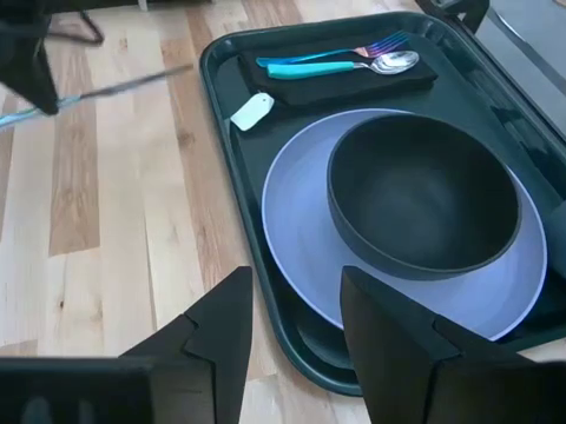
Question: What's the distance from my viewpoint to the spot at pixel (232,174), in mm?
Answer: ~385 mm.

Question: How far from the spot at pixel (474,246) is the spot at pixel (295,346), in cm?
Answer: ~16.1 cm.

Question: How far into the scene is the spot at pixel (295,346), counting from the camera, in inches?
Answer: ~11.8 in.

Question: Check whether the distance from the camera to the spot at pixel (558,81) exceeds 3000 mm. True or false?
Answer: False.

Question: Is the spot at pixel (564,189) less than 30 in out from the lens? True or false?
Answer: True.

